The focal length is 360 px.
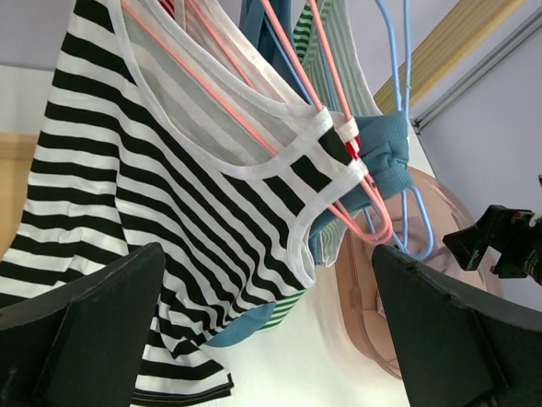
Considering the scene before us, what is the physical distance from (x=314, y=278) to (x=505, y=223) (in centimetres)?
28.9

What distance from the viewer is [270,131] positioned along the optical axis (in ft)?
0.92

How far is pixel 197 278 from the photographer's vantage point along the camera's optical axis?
49.7cm

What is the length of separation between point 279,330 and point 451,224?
459 millimetres

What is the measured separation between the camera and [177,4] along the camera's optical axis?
0.34 metres

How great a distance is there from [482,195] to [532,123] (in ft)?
0.68

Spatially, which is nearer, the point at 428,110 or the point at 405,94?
the point at 405,94

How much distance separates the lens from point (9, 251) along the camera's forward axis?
459 mm

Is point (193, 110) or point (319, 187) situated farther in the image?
point (193, 110)

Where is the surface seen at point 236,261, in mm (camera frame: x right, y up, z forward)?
(-40, -68, 422)

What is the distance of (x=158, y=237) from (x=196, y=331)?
0.474 feet

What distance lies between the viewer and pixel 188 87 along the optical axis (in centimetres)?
31.8

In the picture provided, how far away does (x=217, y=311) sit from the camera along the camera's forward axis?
482mm

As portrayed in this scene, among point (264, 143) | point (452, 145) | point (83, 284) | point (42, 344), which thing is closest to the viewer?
point (42, 344)

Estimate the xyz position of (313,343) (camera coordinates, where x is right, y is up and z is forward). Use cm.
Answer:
(7.3, -24.4, 62.0)

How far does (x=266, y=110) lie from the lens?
274 millimetres

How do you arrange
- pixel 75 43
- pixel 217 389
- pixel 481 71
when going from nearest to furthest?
pixel 75 43
pixel 217 389
pixel 481 71

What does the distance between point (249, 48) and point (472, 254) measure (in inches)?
15.83

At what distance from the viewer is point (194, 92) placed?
31.7 cm

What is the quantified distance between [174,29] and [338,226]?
0.820 feet

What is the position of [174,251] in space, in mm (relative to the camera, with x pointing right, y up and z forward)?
(-134, -67, 499)

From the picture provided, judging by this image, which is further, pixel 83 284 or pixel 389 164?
pixel 389 164

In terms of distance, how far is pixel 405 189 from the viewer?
26.3 cm
